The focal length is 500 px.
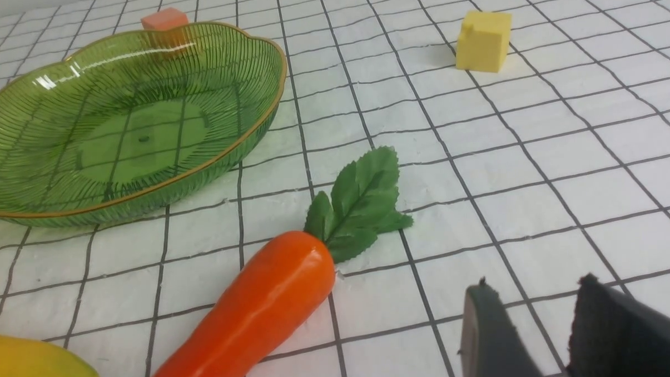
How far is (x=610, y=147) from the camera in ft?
1.033

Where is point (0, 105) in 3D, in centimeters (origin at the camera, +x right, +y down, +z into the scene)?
(-26.2, -6.5, 40.0)

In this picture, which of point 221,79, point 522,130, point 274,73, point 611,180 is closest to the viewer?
point 611,180

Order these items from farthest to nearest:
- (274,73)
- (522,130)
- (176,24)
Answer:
(176,24)
(274,73)
(522,130)

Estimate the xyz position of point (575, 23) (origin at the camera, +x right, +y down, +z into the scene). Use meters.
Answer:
(0.205, -0.141, 0.434)

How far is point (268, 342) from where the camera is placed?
0.768 ft

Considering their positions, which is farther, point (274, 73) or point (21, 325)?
point (274, 73)

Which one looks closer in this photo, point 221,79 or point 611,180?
point 611,180

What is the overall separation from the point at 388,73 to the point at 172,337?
0.269 metres

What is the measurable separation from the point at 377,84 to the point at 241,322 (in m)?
0.245

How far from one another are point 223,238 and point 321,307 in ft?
0.277

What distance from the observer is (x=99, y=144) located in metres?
0.406

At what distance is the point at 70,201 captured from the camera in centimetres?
35.4

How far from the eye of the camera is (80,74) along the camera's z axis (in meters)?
0.444

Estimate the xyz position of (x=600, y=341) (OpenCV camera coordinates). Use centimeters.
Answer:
(5.4, 3.1, 10.3)

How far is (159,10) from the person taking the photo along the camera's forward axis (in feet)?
1.995

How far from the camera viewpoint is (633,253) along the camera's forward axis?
0.255 m

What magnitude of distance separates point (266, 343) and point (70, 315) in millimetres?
153

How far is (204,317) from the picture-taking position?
0.245m

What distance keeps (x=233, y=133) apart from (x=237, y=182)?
0.059 metres

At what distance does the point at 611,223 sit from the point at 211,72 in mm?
335

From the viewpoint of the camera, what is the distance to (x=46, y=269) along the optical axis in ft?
1.019

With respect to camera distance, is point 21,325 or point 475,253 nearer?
point 21,325
